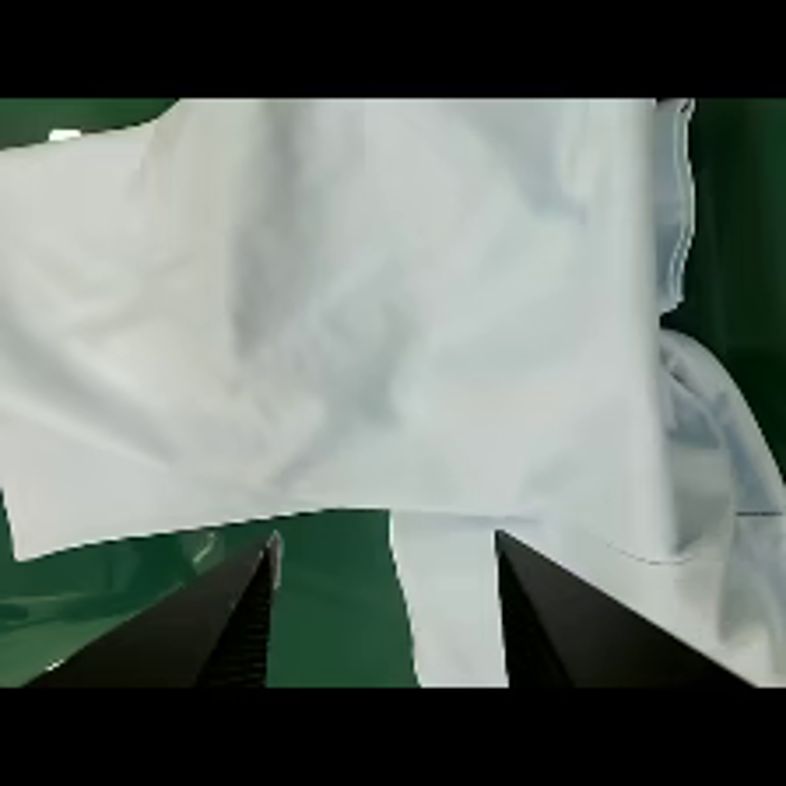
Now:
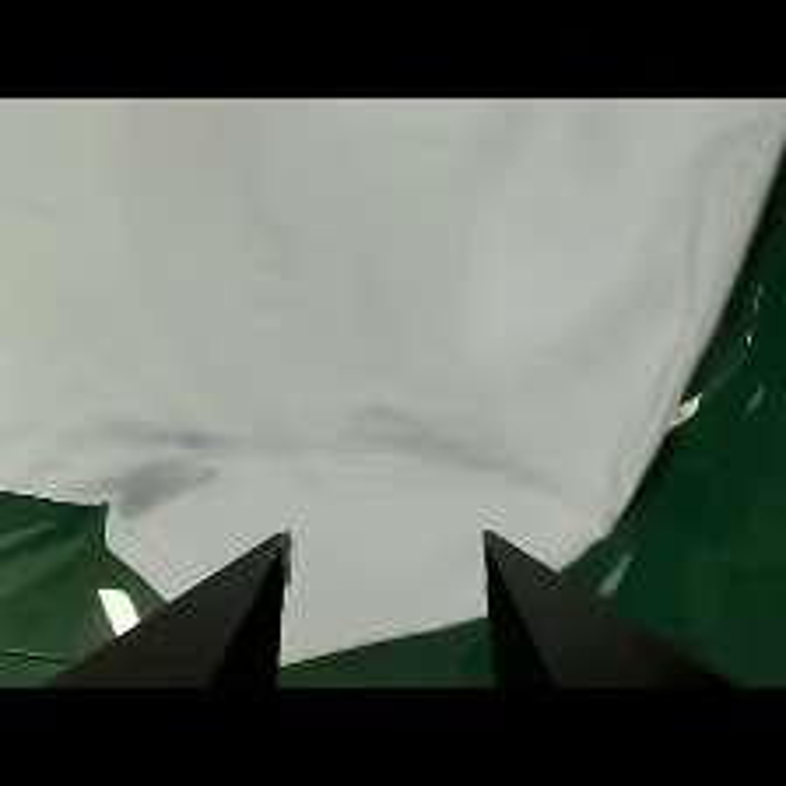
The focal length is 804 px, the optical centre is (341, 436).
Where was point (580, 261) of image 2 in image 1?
out of view
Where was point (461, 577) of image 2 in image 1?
out of view
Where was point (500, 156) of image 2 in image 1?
out of view
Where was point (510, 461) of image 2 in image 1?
out of view
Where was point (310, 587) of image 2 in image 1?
out of view
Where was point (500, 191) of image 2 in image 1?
out of view
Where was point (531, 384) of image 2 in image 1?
out of view
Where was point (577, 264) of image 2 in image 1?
out of view
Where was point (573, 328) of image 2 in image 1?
out of view
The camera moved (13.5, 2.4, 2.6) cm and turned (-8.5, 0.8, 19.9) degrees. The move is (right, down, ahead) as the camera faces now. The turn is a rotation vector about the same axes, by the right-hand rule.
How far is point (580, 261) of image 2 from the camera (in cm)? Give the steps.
Same point in image 1: out of view, so can't triangulate
Depth ≈ 28.5 cm
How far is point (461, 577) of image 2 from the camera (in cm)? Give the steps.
Same point in image 1: out of view, so can't triangulate
Depth ≈ 37.1 cm
